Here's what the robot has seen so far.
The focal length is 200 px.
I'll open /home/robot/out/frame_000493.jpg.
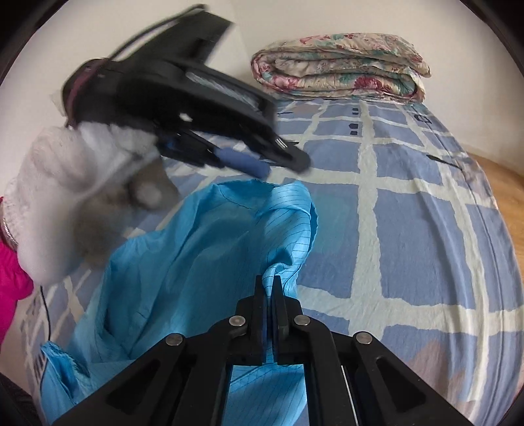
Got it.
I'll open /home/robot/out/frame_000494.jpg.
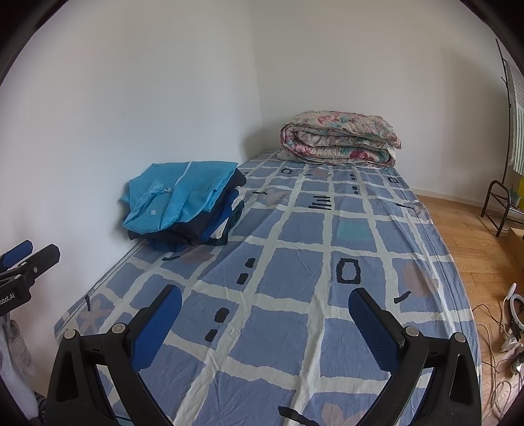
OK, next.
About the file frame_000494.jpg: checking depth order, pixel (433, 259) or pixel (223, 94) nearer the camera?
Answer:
Pixel (433, 259)
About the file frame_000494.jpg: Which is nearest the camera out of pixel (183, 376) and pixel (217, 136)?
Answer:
Pixel (183, 376)
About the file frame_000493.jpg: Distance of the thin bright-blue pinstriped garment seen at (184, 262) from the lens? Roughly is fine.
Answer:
211 millimetres
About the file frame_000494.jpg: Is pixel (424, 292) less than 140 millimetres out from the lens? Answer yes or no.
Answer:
No
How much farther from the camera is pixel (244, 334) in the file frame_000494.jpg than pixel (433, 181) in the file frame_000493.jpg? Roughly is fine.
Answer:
112 millimetres
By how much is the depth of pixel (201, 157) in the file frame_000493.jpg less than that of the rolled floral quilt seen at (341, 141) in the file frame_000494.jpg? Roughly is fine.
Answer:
849 millimetres
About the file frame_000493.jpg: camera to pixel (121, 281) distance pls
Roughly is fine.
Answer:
205 millimetres
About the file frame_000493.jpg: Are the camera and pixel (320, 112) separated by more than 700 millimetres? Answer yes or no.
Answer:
No
